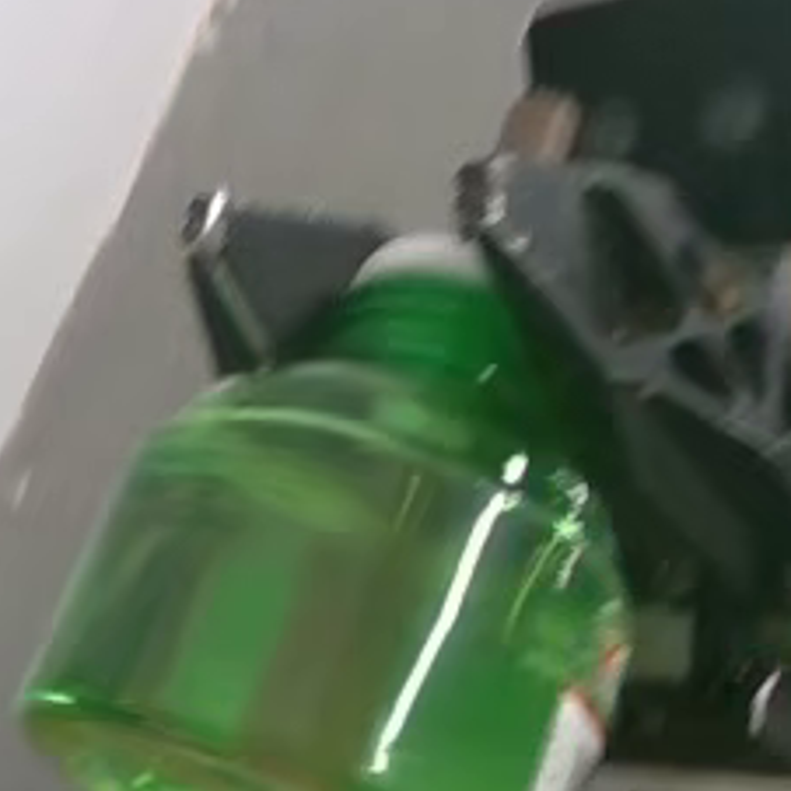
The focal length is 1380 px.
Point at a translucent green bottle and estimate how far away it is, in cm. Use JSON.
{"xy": [334, 659], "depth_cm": 12.8}
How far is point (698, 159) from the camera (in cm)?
20.0
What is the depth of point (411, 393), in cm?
14.7
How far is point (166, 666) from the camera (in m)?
0.129
